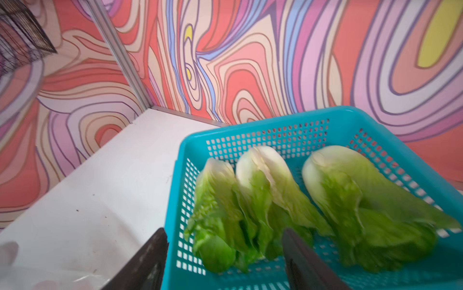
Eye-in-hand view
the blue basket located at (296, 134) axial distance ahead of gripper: 0.253 meters.
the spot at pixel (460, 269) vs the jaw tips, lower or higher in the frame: Lower.
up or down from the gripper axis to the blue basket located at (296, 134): Down.
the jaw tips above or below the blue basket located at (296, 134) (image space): Below.
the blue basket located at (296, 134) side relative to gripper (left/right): Right.
